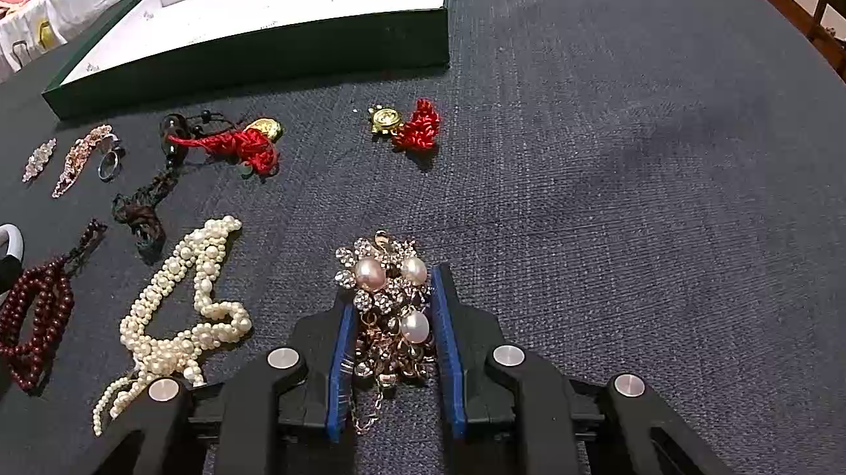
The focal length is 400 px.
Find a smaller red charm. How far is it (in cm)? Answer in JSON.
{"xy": [414, 136], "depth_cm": 16.2}
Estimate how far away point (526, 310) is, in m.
0.117
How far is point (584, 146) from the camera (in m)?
0.158
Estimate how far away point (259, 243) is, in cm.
14.9
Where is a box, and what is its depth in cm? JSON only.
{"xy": [356, 0], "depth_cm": 27.8}
